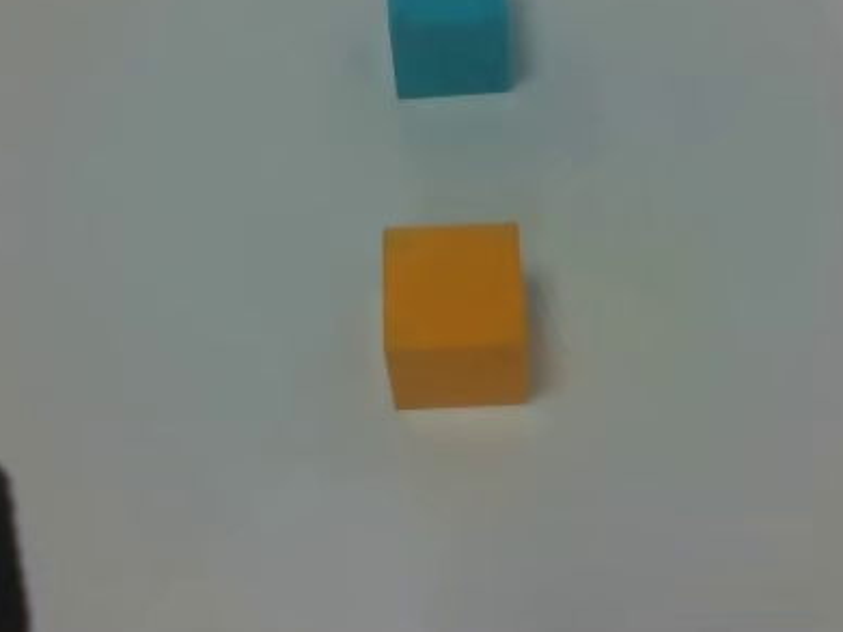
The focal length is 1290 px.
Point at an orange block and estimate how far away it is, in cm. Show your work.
Position in the image: (455, 316)
Opposite edges: (453, 225), (460, 406)
Apparent size = √((460 − 453)² + (406 − 225)²) = 181 px
Physical size ≈ 5.3 cm
Depth = focal length × physical size / apparent size = 1290 × 5.3 / 181 = 37.8 cm
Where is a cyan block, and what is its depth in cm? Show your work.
Position in the image: (449, 14)
Opposite edges: (388, 20), (511, 12)
Apparent size = √((511 − 388)² + (20 − 12)²) = 123 px
Physical size ≈ 4.1 cm
Depth = focal length × physical size / apparent size = 1290 × 4.1 / 123 = 43.0 cm
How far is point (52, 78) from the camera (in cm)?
47.7
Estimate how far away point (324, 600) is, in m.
0.350
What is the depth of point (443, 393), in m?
0.378
